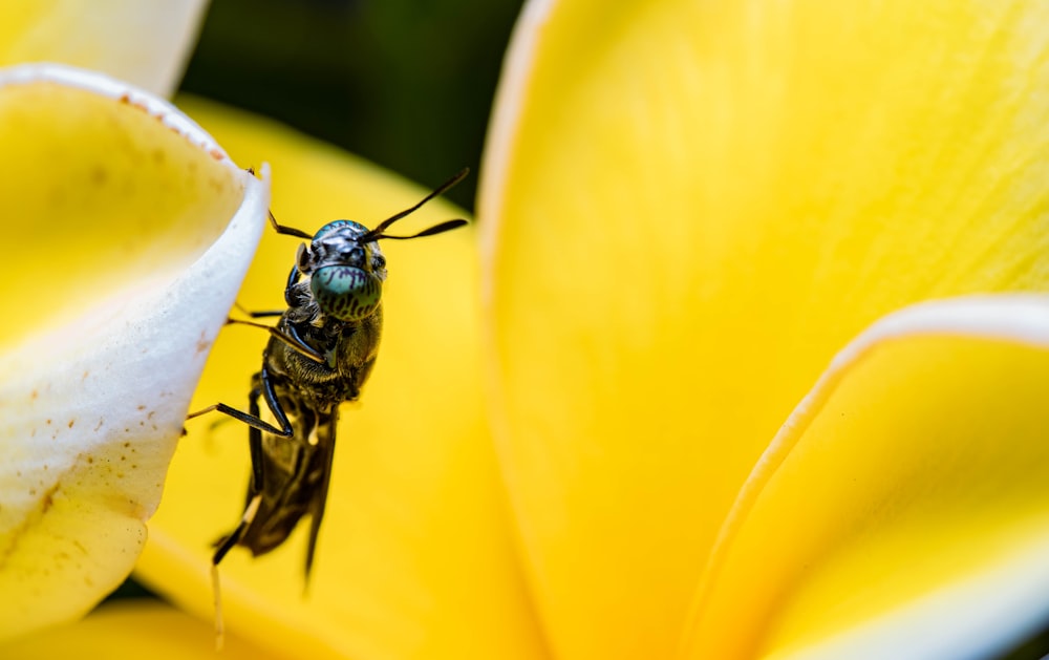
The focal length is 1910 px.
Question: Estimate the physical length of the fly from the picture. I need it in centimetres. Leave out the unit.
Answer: 2.0

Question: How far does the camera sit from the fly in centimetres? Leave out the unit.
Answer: 7.1

